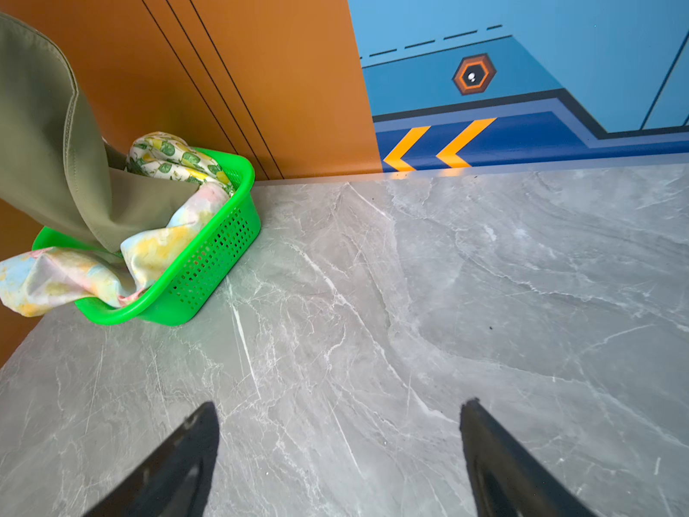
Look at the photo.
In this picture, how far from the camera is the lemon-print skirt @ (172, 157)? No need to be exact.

41 cm

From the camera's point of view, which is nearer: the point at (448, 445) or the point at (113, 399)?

the point at (448, 445)

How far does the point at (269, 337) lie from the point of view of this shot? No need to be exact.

36 cm

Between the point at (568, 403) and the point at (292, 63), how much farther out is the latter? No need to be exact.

15 cm

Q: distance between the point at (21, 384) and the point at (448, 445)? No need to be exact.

61 cm

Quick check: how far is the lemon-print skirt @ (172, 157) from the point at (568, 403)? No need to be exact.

52 cm

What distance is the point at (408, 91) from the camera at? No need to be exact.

38 cm

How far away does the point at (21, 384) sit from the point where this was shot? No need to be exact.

43 cm

